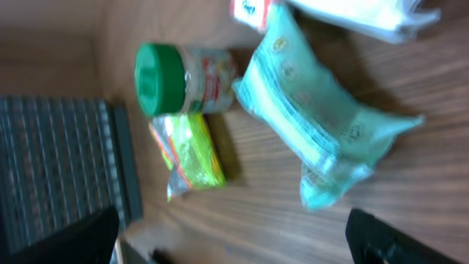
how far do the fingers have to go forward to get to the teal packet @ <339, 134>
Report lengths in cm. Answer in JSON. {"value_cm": 4.0}
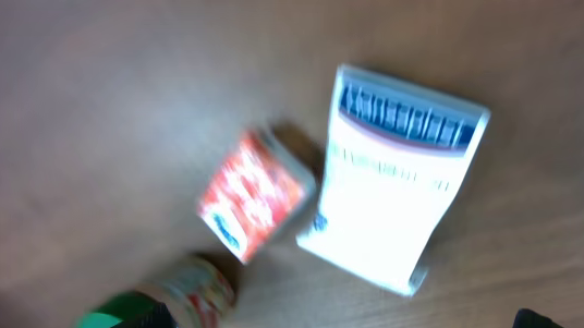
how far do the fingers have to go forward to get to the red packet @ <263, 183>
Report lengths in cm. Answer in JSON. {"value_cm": 12.5}
